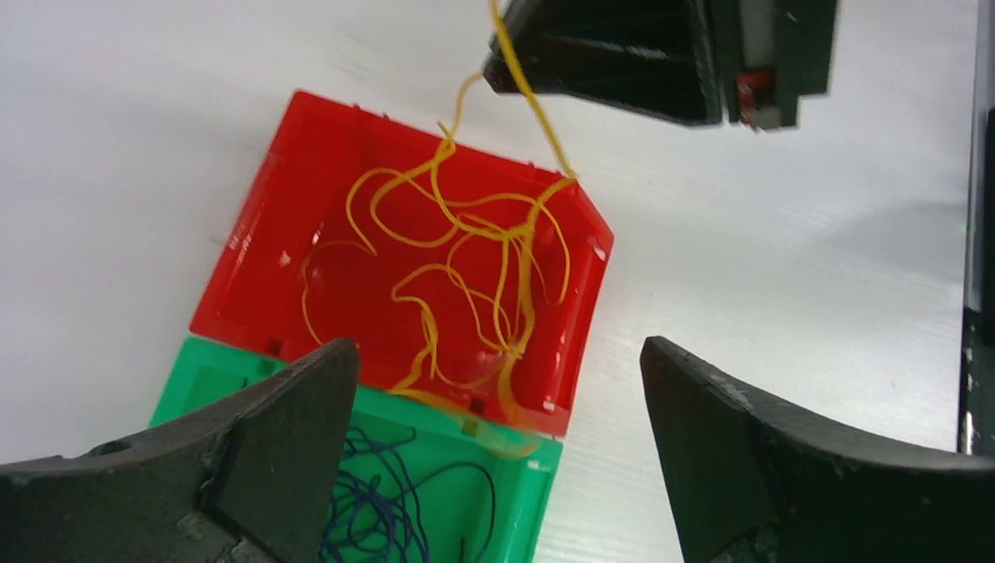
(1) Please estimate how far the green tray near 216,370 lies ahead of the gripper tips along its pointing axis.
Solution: 2.3 centimetres
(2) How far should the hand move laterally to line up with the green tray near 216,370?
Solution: Left by 11.5 centimetres
